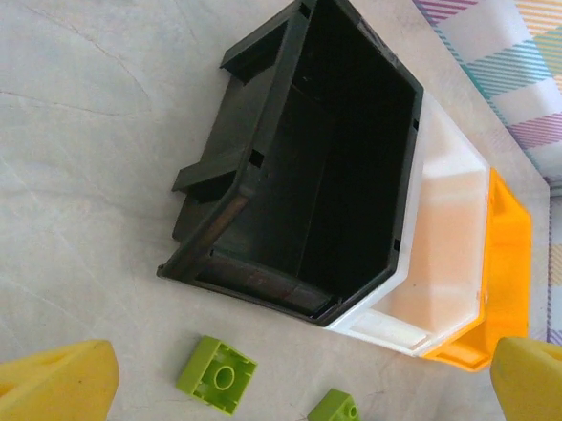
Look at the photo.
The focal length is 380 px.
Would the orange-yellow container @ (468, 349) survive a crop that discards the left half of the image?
yes
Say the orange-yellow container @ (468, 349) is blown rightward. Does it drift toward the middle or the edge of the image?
the edge
